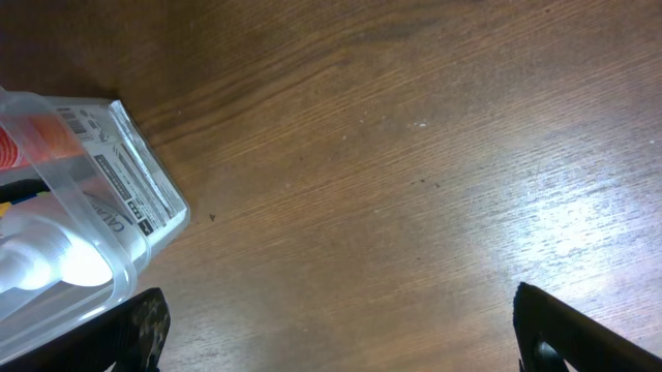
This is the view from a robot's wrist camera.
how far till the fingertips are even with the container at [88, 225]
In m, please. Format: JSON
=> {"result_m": 0.072}
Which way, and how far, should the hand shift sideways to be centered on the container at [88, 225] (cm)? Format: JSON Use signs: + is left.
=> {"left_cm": 12.2}
